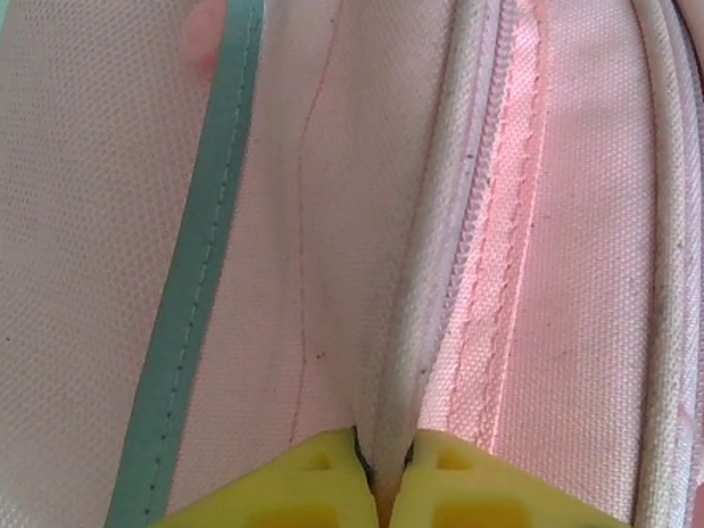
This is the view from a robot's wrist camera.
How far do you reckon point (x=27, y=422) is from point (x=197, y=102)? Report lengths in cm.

About 7.9 cm, straight-line.

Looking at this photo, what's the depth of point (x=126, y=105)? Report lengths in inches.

I'd say 5.6 in.

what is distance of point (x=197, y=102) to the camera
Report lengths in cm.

Depth: 14.1 cm.

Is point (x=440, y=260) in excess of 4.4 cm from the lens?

yes

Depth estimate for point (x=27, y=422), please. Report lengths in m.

That's 0.137 m.

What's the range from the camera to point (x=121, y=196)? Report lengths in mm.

It's about 139 mm away.

